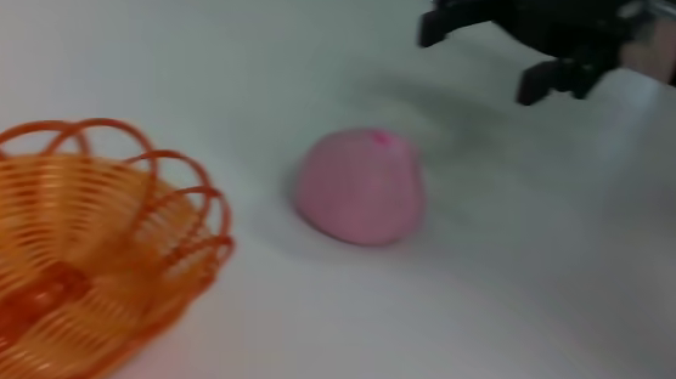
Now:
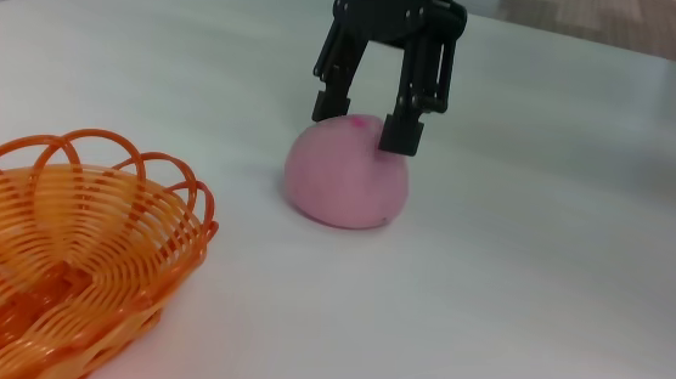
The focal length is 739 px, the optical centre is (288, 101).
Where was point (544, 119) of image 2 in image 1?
[555, 142]
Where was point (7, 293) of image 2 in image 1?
[3, 291]
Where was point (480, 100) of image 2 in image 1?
[493, 114]
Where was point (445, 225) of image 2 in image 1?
[456, 252]
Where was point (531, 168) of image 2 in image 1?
[543, 196]
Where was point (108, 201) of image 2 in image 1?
[116, 196]
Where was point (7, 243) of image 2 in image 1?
[6, 234]
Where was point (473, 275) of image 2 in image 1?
[483, 312]
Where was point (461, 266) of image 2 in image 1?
[471, 301]
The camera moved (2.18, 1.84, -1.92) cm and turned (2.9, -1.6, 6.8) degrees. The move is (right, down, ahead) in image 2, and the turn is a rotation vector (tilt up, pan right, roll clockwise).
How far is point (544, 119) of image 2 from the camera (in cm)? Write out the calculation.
In image 1: (555, 142)
Lens distortion: small
Corrected for the turn = (555, 142) rotated by (-2.9, 1.6, -6.8) degrees = (585, 147)
Shift in x = 585 - 544 = 41 px
Pixels from centre = 585 - 288 = 297 px
Depth = (focal length * move right - pixels from centre * move ahead) / shift = (739 * 2.18 - 297 * (-1.92)) / 41 = (1611.02 - (-570.24)) / 41 = 2181.26 / 41 = 53.2 cm
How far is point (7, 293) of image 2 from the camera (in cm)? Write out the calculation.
In image 1: (3, 291)
Lens distortion: small
Corrected for the turn = (3, 291) rotated by (-2.9, 1.6, -6.8) degrees = (49, 361)
Shift in y = 361 - 293 = 68 px
Pixels from centre = 361 - 101 = 260 px
Depth = (focal length * move down - pixels from centre * move ahead) / shift = (739 * 1.84 - 260 * (-1.92)) / 68 = (1359.76 - (-499.2)) / 68 = 1858.96 / 68 = 27.3 cm
